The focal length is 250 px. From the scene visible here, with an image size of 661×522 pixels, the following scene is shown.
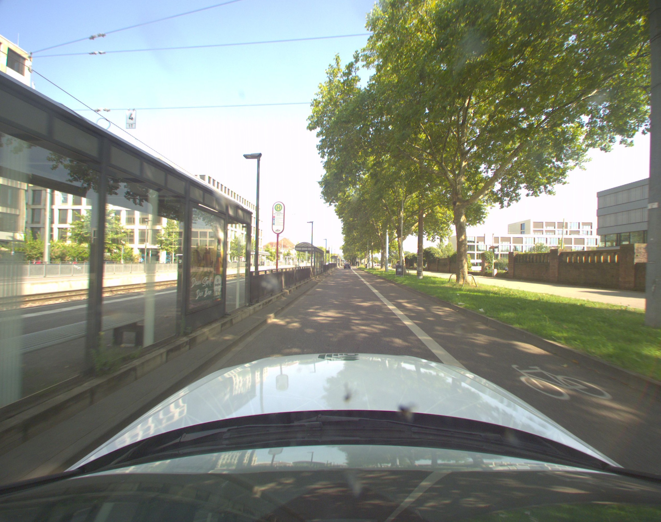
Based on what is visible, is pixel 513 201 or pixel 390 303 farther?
pixel 513 201

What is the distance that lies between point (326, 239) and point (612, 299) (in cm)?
2902

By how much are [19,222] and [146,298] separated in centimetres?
4844

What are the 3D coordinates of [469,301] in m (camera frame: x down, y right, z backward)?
(1.44, 4.59, -8.49)

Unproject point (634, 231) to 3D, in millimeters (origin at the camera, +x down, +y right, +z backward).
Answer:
(-4834, 51966, -42927)

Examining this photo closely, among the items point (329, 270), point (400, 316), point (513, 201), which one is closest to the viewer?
point (400, 316)

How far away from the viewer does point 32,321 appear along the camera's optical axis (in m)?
4.57

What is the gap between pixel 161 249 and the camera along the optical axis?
41.2m

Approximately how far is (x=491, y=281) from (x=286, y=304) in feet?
62.0

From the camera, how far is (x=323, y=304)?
9.13m

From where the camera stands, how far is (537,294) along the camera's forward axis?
36.8 ft

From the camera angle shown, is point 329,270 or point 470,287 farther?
point 329,270

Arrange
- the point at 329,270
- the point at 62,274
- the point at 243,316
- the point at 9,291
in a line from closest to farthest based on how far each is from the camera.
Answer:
the point at 243,316 < the point at 9,291 < the point at 62,274 < the point at 329,270

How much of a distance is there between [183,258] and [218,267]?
58093mm

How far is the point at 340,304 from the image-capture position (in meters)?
9.16

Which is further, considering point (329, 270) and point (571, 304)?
point (329, 270)

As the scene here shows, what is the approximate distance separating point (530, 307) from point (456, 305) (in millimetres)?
2126

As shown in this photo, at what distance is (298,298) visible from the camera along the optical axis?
10.6m

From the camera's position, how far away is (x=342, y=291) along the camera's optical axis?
13495mm

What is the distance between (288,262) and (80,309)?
2830 inches

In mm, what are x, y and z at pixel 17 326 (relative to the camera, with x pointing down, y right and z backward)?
(1130, -5433, -4229)

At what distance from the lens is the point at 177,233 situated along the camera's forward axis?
41513mm

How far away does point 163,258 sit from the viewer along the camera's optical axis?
48452mm
